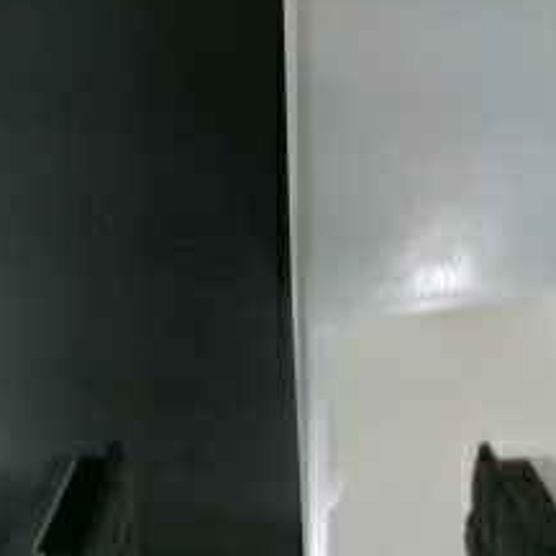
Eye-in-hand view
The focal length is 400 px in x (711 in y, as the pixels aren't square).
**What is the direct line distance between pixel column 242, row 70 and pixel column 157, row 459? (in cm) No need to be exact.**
Roughly 14 cm.

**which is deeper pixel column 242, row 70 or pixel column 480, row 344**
Pixel column 480, row 344.

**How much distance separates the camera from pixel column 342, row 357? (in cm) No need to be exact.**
Roughly 18 cm.

